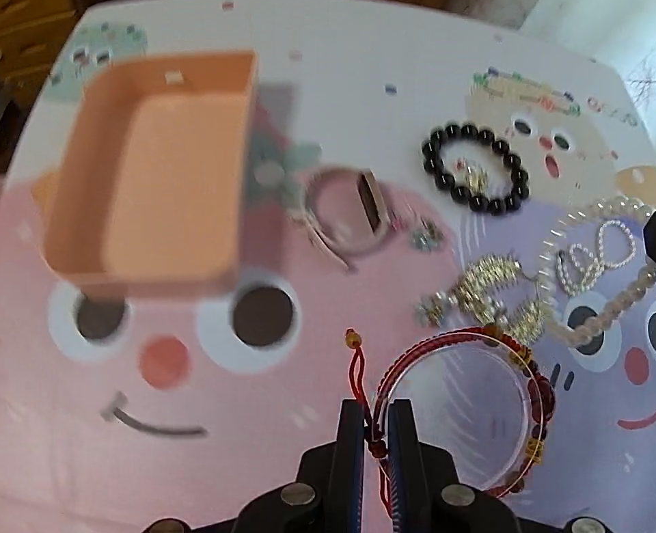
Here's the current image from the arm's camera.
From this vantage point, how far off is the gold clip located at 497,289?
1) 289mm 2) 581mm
1
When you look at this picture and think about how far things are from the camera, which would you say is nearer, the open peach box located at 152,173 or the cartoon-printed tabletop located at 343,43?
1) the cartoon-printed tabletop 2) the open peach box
2
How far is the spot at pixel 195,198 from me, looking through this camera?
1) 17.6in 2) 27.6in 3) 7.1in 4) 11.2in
4
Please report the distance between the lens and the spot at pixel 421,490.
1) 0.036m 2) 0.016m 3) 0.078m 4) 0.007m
3
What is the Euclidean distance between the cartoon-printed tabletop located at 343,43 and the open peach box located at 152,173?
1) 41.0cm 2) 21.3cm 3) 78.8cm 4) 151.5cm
2
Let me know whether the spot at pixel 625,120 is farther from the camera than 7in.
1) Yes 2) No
1
